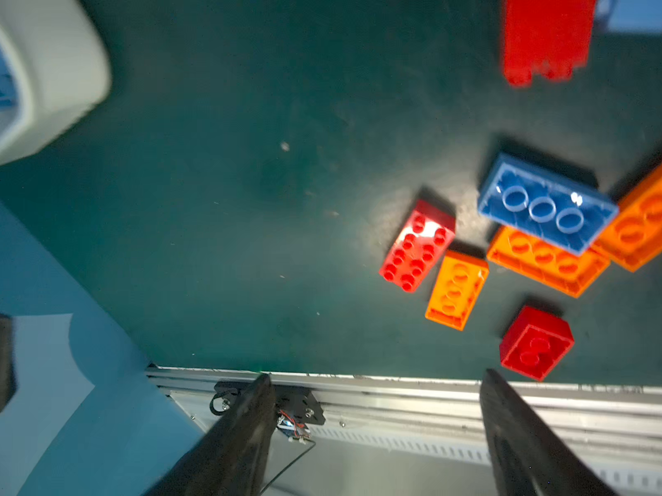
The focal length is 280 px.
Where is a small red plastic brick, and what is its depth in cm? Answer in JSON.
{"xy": [538, 338], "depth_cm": 20.5}
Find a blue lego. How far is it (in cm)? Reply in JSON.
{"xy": [530, 199], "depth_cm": 16.3}
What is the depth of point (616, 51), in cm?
13.7
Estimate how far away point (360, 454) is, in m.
0.43
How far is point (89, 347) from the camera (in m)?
0.48
